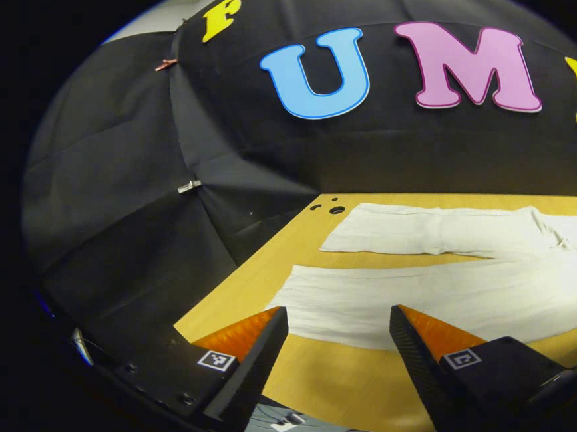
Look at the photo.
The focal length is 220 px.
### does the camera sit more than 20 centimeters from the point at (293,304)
Yep

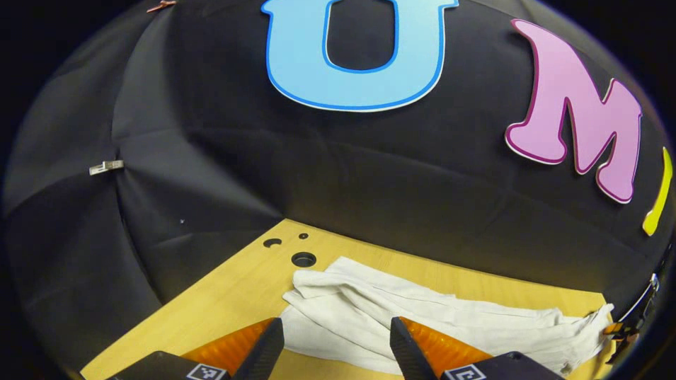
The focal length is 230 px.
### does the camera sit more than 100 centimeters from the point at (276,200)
Nope

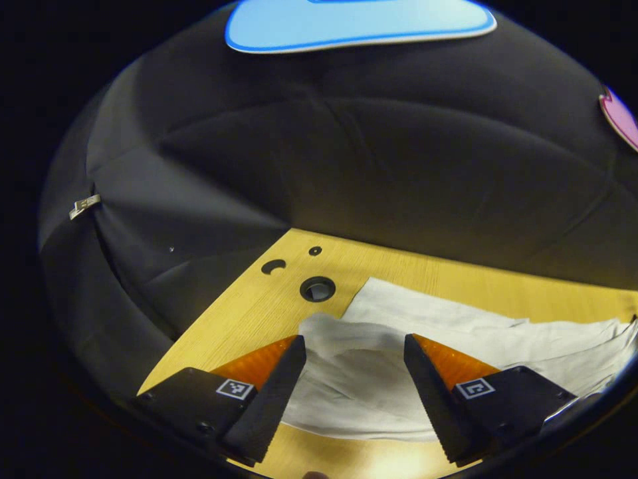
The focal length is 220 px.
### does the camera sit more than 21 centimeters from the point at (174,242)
Yep

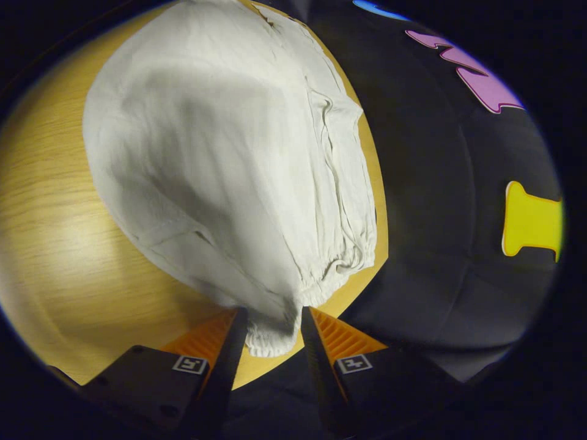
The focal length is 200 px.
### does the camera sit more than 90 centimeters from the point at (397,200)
Nope

